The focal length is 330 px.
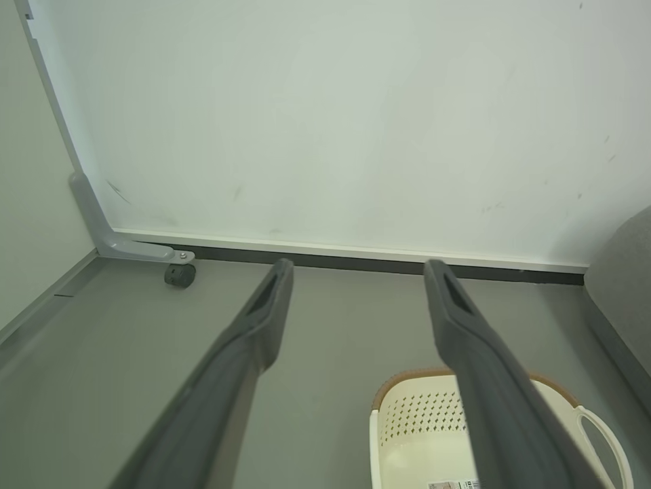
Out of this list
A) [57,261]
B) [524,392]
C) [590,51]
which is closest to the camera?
[524,392]

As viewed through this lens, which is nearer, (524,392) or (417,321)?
(524,392)

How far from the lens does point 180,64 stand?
0.61 meters

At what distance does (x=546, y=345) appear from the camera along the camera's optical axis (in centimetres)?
66.3

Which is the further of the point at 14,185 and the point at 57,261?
the point at 57,261

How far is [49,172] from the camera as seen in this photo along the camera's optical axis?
2.009 feet

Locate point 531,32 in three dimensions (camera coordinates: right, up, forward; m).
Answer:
(0.351, 0.363, 0.528)

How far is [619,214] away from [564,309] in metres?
0.26

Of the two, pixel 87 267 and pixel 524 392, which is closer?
pixel 524 392

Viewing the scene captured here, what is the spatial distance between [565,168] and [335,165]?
490 mm

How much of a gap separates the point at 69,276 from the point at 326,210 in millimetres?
535

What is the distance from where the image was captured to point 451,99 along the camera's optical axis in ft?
1.97

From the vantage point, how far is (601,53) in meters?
0.53

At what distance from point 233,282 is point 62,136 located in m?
0.42

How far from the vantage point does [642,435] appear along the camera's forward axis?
50.1 centimetres

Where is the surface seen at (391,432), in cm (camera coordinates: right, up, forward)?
(10.4, -29.7, 49.2)

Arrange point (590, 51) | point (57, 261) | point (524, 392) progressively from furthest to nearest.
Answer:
point (57, 261)
point (590, 51)
point (524, 392)

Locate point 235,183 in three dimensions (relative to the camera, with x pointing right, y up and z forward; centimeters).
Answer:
(-18.9, 12.9, 72.5)

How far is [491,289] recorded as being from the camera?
79.9 cm

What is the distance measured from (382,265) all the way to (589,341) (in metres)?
0.51

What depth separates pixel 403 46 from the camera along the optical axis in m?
0.56

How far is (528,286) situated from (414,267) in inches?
12.21

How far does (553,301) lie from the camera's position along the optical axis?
0.77m
